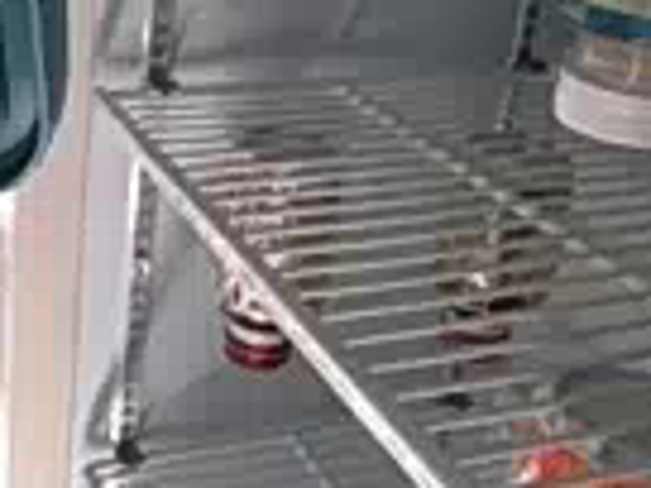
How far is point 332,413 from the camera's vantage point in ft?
2.674

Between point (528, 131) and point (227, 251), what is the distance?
295 mm

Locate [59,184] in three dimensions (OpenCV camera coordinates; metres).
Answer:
(-0.161, -0.035, 0.620)

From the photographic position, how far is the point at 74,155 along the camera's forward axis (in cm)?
61.1

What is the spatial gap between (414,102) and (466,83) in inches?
2.13

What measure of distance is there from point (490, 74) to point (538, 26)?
0.047m

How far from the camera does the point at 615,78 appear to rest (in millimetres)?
330

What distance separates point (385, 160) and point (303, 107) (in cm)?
6.7

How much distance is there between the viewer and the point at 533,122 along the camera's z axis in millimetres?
693

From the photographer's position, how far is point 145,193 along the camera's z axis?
2.162 feet

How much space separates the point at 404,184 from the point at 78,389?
26.2cm

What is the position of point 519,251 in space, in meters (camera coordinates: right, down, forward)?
(0.101, 0.002, 0.610)

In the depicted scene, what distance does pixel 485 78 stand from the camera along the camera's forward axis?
2.409ft

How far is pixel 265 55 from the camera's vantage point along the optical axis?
2.160ft

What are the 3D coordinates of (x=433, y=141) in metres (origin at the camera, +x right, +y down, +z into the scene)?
(0.057, -0.058, 0.607)

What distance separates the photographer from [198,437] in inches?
30.29

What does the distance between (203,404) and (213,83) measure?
0.788ft

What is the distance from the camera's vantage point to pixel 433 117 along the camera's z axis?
2.222ft
